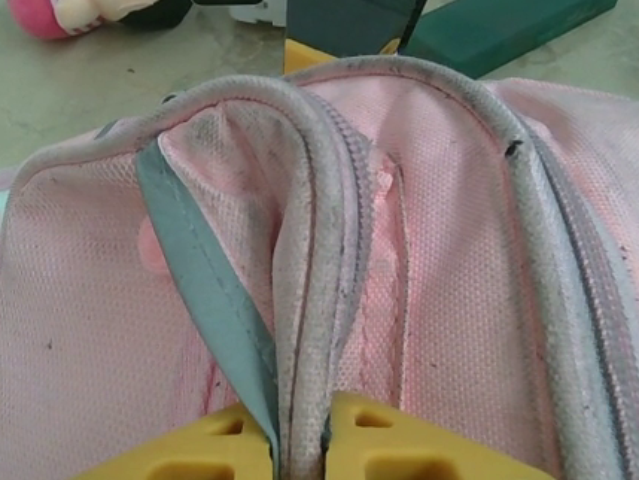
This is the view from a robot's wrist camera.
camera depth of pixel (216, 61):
19.9in
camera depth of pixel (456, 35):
18.3in
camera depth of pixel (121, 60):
20.3in
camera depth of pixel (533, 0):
19.3in
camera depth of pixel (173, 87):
19.1in
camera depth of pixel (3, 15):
22.9in
